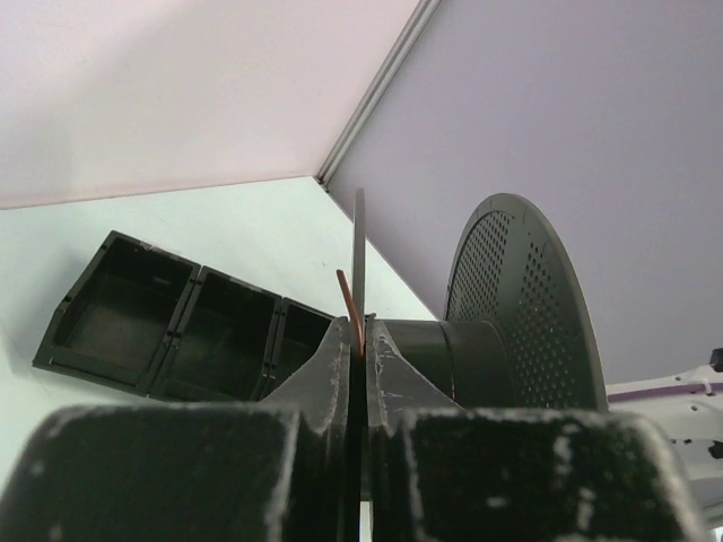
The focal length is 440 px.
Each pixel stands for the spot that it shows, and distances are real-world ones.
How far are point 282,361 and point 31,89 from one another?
467 millimetres

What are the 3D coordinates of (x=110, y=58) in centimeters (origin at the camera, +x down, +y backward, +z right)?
(-26.8, -54.1, -31.7)

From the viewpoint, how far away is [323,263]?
88.1 cm

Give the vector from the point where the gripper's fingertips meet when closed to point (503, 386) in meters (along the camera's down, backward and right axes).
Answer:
(0.026, -0.022, 0.055)

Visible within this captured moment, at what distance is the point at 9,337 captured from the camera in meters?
0.497

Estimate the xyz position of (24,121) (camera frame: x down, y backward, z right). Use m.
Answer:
(-0.186, -0.532, -0.416)

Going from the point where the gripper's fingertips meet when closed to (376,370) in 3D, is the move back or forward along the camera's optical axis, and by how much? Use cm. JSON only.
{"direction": "back", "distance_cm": 5.3}

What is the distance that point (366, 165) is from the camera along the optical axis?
105.2 centimetres

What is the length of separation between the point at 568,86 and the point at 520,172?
0.545ft

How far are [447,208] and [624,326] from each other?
41.1 centimetres

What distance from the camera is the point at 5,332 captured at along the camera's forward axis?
0.498 meters

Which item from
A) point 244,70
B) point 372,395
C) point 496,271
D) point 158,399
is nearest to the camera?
point 372,395

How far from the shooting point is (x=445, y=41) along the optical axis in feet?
2.848

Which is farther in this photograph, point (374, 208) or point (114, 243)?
point (374, 208)

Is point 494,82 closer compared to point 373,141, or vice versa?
point 494,82

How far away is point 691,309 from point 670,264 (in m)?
0.085

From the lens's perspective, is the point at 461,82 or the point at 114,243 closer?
the point at 114,243

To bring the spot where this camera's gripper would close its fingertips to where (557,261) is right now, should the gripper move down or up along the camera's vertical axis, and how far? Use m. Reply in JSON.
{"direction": "up", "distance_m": 0.022}

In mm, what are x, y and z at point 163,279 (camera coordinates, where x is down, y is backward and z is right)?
(7, -614, -283)

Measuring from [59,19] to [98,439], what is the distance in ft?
2.016

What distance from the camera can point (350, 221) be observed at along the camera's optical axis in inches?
40.52

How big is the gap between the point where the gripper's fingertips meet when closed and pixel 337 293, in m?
0.696

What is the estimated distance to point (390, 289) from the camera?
94.0cm

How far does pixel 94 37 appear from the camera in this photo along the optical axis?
0.512 m

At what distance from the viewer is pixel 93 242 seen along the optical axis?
2.081 ft

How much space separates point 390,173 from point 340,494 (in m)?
0.995

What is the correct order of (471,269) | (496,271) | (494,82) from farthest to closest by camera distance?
(494,82) > (471,269) > (496,271)
